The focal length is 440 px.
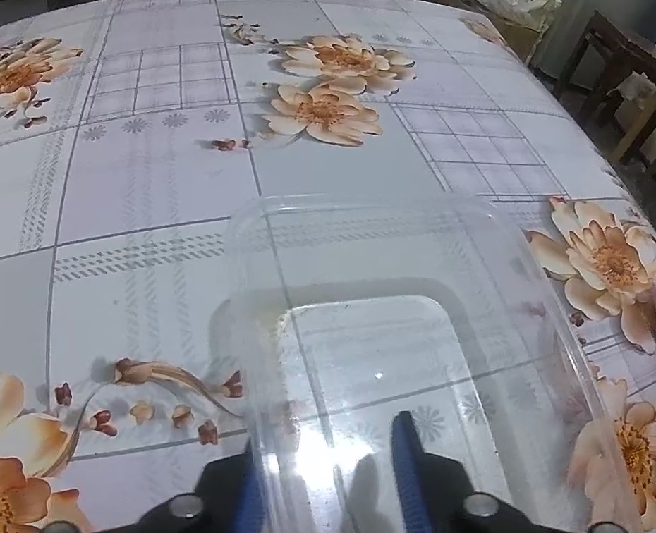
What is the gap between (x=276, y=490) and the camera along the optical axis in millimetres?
126

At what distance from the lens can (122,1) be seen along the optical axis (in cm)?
34.8

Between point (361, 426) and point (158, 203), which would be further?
point (158, 203)

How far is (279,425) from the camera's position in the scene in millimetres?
140

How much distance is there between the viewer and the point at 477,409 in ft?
0.51

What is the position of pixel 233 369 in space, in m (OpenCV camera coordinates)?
(-0.034, 0.036, 0.150)

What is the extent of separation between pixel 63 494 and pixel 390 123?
257mm

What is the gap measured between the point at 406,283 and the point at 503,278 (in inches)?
2.07

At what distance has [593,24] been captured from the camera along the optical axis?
1133 millimetres

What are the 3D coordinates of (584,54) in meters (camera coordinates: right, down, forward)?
(0.937, -0.827, 1.276)

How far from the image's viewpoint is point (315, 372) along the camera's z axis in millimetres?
155

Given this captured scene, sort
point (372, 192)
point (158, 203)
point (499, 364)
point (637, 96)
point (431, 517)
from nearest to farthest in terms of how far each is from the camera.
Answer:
1. point (431, 517)
2. point (499, 364)
3. point (158, 203)
4. point (372, 192)
5. point (637, 96)

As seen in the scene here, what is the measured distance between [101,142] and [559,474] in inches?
10.95

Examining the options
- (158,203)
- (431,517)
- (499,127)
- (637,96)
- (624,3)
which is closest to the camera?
(431,517)

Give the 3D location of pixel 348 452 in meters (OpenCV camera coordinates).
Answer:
(0.007, 0.063, 0.138)

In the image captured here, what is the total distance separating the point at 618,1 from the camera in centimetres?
119.3

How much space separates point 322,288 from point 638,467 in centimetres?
17.1

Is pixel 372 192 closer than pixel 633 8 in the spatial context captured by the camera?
Yes

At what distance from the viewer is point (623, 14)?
1234mm

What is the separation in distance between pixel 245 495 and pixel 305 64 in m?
0.29

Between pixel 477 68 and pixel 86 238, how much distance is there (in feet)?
1.11

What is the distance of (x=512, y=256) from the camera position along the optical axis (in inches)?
8.27

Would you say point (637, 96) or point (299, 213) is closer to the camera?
point (299, 213)
